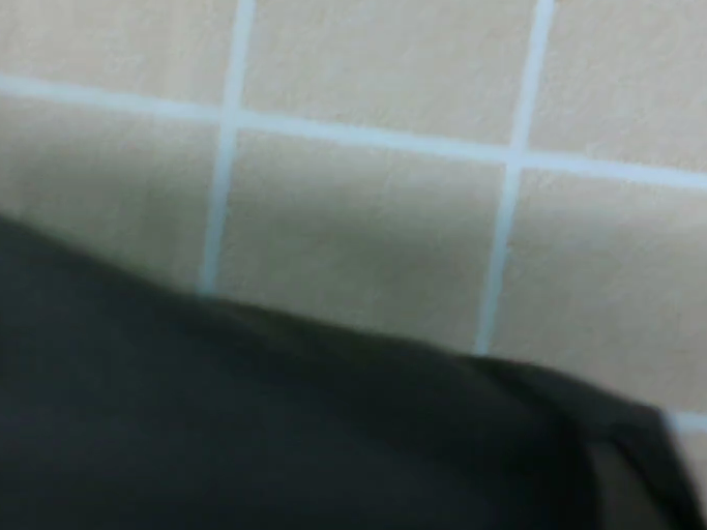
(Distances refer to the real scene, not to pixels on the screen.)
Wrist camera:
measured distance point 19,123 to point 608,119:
0.091 meters.
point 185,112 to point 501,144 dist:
0.049 meters.
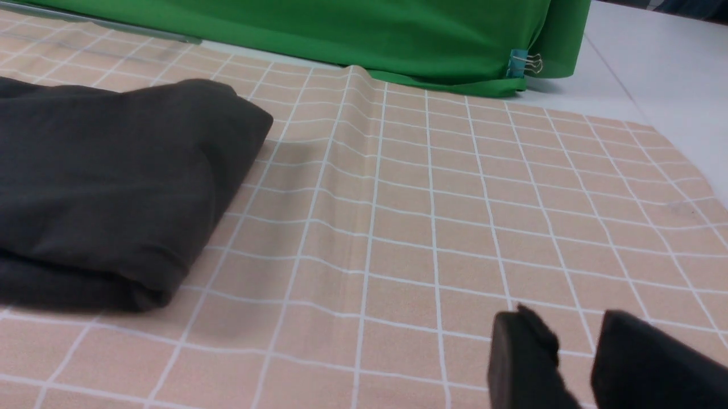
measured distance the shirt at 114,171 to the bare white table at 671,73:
0.753 meters.
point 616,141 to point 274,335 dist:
0.422 meters.
